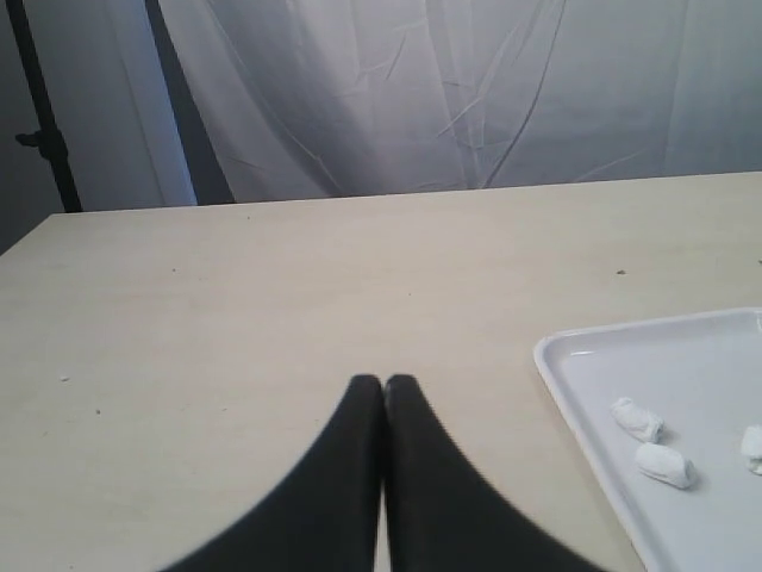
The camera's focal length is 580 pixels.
- State the distance between the gripper fingertips and the tray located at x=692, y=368.
A: 340 mm
B: 1148 mm
C: 625 mm
- A
